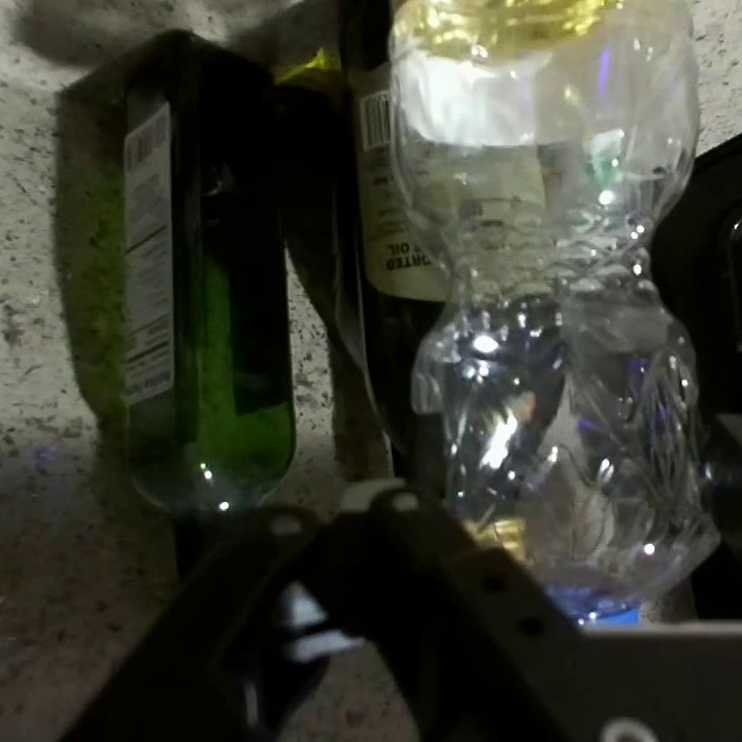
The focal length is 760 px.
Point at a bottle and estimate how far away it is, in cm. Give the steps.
Position in the image: (210, 413)
Opposite edges: (126, 305), (286, 300)
Size in pixels = √((286 - 126)² + (305 - 300)²) = 160 px
Real size ≈ 6.9 cm
Distance from the camera = focal length · real size / size in pixels = 760 · 6.9 / 160 = 32.8 cm
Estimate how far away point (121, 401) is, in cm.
35.5
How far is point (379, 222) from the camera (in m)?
0.29
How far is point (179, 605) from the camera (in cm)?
9.8
